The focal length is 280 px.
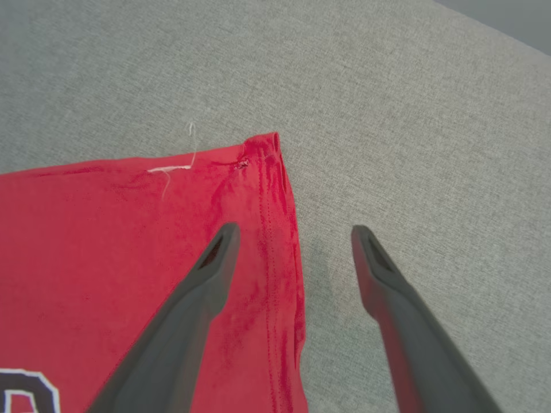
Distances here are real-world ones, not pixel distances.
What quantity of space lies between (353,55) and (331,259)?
0.491ft

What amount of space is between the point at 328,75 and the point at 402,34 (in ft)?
0.238

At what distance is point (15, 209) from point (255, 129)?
16.6 centimetres

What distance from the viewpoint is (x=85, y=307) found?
0.174 m

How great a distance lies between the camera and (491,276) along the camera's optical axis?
7.03 inches

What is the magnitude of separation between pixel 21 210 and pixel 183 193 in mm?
108

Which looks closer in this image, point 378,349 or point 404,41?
point 378,349

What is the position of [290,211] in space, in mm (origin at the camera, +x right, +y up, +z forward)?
(10, -3, 182)

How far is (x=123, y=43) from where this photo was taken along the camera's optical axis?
201 millimetres

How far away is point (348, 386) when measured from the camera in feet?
0.559

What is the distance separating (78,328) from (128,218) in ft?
0.237

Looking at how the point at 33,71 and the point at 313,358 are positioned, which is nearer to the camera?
the point at 313,358

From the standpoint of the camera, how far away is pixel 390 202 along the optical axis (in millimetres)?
185

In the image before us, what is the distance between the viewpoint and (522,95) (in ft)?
0.670

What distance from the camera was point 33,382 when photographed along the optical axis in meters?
0.163

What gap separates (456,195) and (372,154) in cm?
6.3

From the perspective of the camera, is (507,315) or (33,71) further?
(33,71)

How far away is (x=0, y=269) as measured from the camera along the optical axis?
0.584 ft

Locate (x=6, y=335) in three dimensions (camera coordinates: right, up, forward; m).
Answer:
(-0.164, -0.079, 0.170)

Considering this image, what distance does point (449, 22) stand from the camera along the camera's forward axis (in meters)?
0.219

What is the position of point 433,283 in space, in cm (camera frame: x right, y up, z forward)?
(10.1, -5.0, 17.8)
